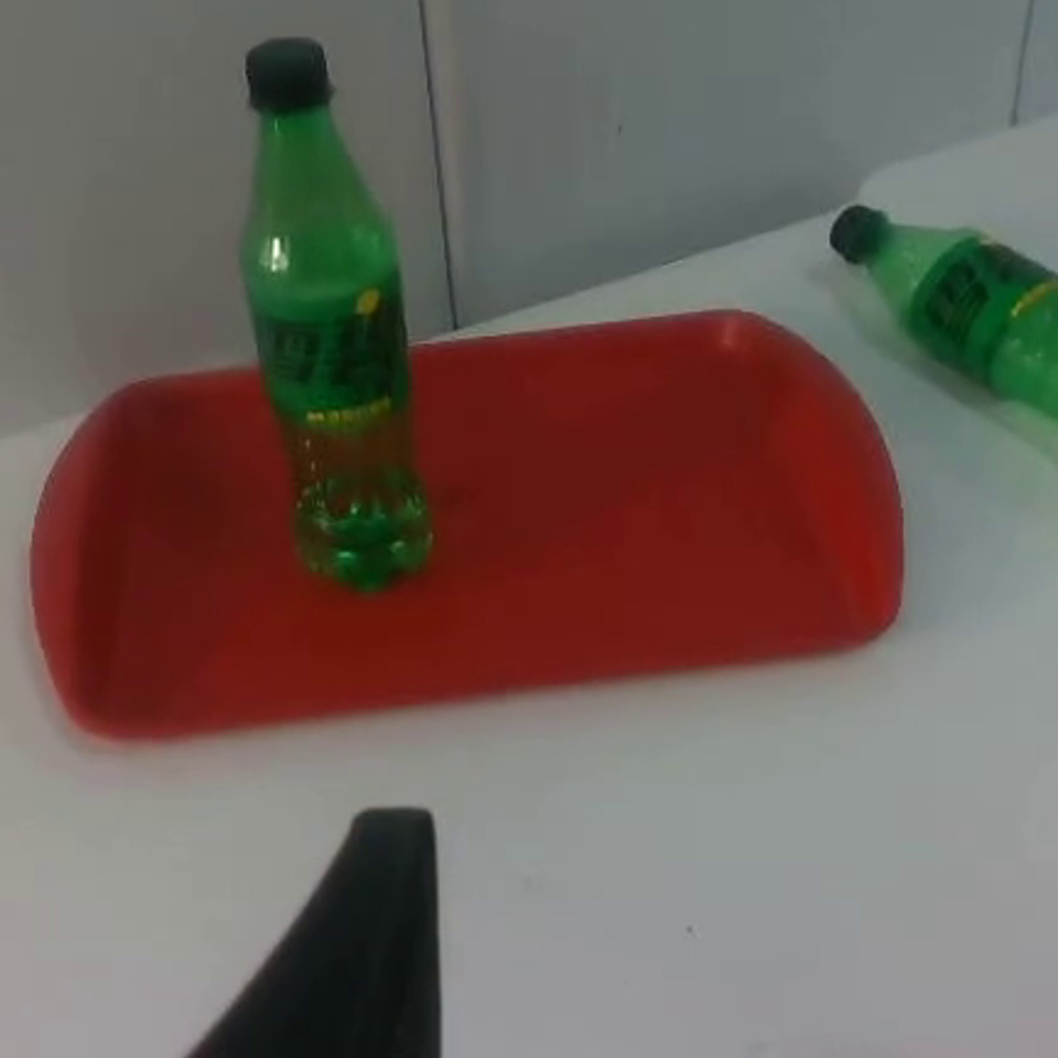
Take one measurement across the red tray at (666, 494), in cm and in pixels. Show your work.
Physical span ≈ 38.1 cm
Edge pixels: (32, 575), (889, 463)
Span in pixels = √((889 - 32)² + (575 - 463)²) = 864 px
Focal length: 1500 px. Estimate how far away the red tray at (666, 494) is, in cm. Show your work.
Distance = focal length × physical span / span in pixels = 1500 × 38.1 / 864 = 66.1 cm
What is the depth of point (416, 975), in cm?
9.3
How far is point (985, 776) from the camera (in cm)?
56.9
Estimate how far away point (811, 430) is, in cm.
71.6
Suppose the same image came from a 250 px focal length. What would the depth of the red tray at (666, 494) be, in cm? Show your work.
Distance = focal length × physical span / span in pixels = 250 × 38.1 / 864 = 11.0 cm
